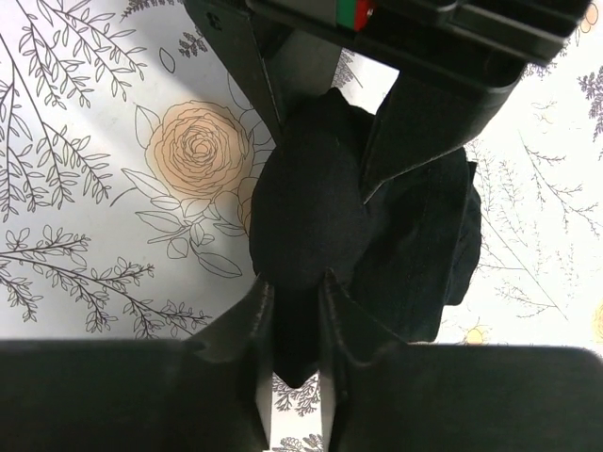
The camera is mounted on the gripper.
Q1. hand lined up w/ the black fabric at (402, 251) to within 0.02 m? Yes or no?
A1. no

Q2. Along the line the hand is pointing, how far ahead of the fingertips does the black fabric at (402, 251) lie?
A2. About 1.0 cm along the axis.

